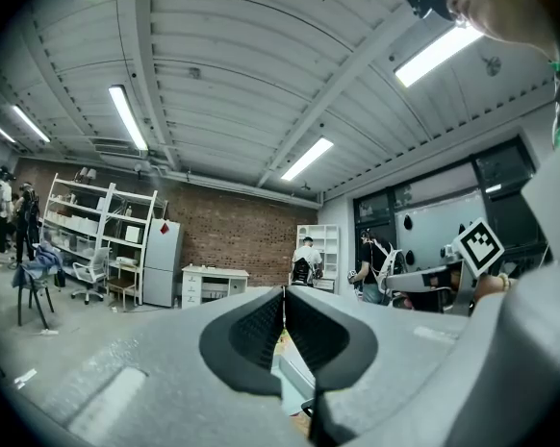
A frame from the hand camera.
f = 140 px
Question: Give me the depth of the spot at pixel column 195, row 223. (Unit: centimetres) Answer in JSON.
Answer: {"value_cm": 296.5}

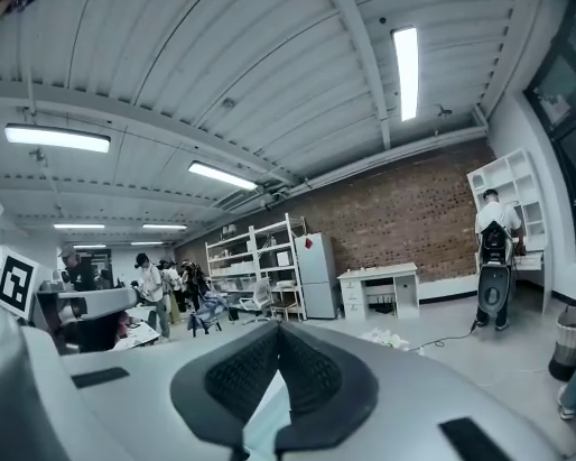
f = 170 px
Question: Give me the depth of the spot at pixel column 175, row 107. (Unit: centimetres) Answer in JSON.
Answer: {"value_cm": 140.9}

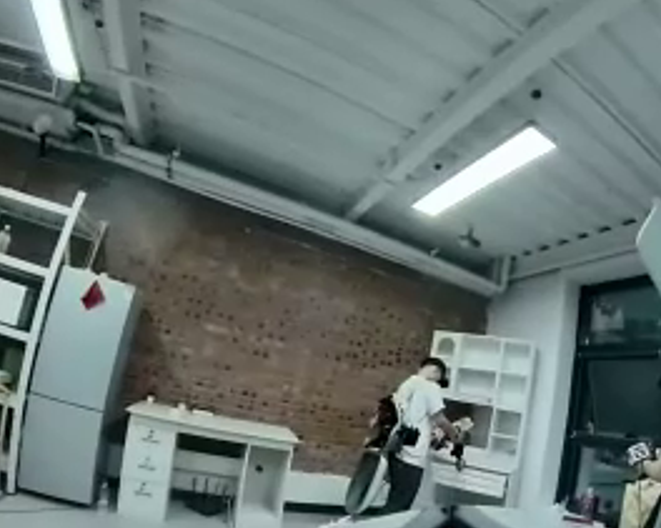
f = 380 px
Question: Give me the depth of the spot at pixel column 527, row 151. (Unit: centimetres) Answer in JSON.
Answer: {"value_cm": 178.2}

